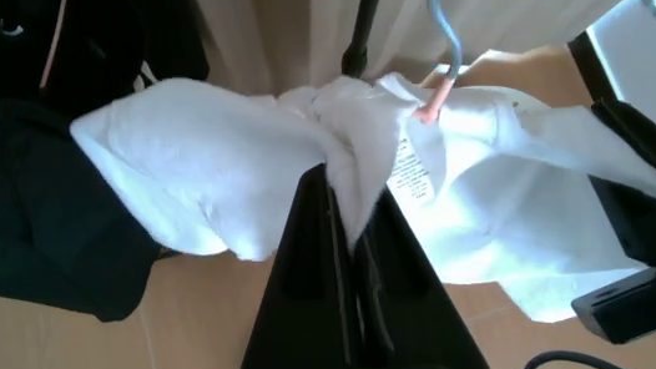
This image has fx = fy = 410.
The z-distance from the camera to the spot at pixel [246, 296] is 1.26 m.
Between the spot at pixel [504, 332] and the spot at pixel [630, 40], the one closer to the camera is the spot at pixel [630, 40].
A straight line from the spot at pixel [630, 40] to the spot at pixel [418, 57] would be 0.53 m long.
